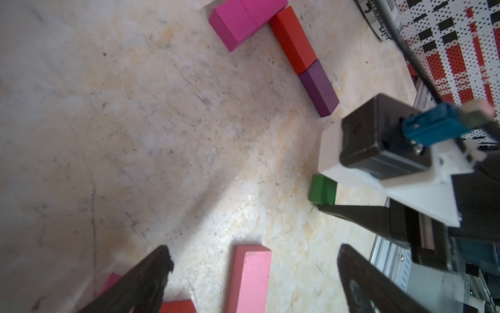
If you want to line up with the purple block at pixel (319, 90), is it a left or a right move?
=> Right
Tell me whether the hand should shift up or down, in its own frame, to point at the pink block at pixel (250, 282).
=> Down
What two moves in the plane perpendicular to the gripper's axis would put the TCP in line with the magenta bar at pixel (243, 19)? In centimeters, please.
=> Left: 0.7 cm, then up: 11.8 cm
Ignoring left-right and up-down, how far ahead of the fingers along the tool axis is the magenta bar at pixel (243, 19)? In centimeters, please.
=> 12.4 cm
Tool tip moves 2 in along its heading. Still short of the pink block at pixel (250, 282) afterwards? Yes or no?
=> No
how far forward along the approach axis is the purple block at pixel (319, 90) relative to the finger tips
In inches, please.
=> 6.1 in
